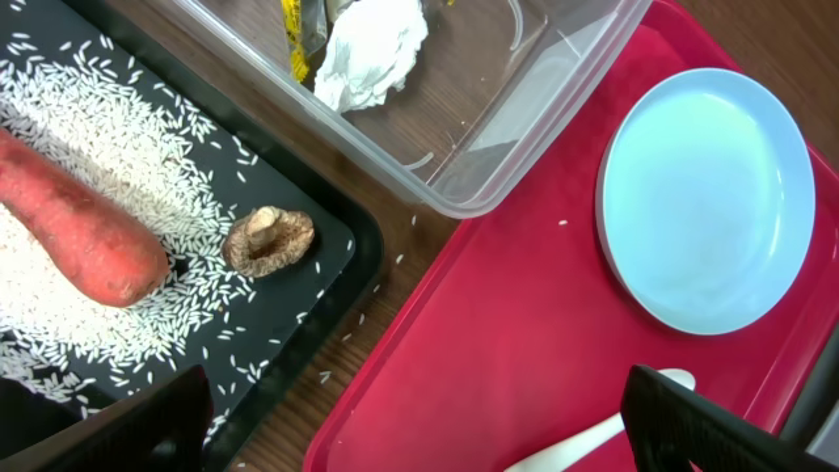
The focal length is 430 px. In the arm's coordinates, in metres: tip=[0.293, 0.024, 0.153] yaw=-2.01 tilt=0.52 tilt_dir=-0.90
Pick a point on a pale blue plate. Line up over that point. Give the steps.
Pale blue plate: at (705, 190)
Where the gripper would land: (352, 295)
Gap right in the picture ≈ 0.261 m
Gap up in the picture ≈ 0.072 m
Picture right, in the arm's axes = (cos(yaw), sin(yaw)) = (cos(-2.01), sin(-2.01)) = (-0.425, -0.905)
Picture up, in the arm's axes = (-sin(yaw), cos(yaw)) = (0.905, -0.425)
Move = gap right × picture right + gap up × picture up = 0.261 × (-0.425, -0.905) + 0.072 × (0.905, -0.425) = (-0.046, -0.267) m
New position = tip + move = (0.293, 0.024) + (-0.046, -0.267) = (0.247, -0.243) m
Distance to move = √((-0.046)² + (-0.267)²) = 0.271 m
Lined up before moving (within 0.02 m)? 0.271 ≥ 0.02, so no
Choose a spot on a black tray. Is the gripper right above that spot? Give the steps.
Black tray: at (298, 188)
Where the gripper would land: (352, 295)
Gap right in the picture ≈ -0.031 m
Gap up in the picture ≈ 0.062 m
Picture right, in the arm's axes = (cos(yaw), sin(yaw)) = (cos(-2.01), sin(-2.01)) = (-0.425, -0.905)
Picture up, in the arm's axes = (-sin(yaw), cos(yaw)) = (0.905, -0.425)
Move = gap right × picture right + gap up × picture up = -0.031 × (-0.425, -0.905) + 0.062 × (0.905, -0.425) = (0.069, 0.002) m
New position = tip + move = (0.293, 0.024) + (0.069, 0.002) = (0.362, 0.026) m
Distance to move = √(0.069² + 0.002²) = 0.069 m
Lined up (within 0.02 m)? 0.069 ≥ 0.02, so no
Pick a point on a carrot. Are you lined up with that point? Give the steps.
Carrot: at (106, 253)
Where the gripper would land: (352, 295)
Gap right in the picture ≈ -0.111 m
Gap up in the picture ≈ 0.025 m
Picture right, in the arm's axes = (cos(yaw), sin(yaw)) = (cos(-2.01), sin(-2.01)) = (-0.425, -0.905)
Picture up, in the arm's axes = (-sin(yaw), cos(yaw)) = (0.905, -0.425)
Move = gap right × picture right + gap up × picture up = -0.111 × (-0.425, -0.905) + 0.025 × (0.905, -0.425) = (0.070, 0.090) m
New position = tip + move = (0.293, 0.024) + (0.070, 0.090) = (0.363, 0.114) m
Distance to move = √(0.070² + 0.090²) = 0.114 m
Lined up (within 0.02 m)? 0.114 ≥ 0.02, so no
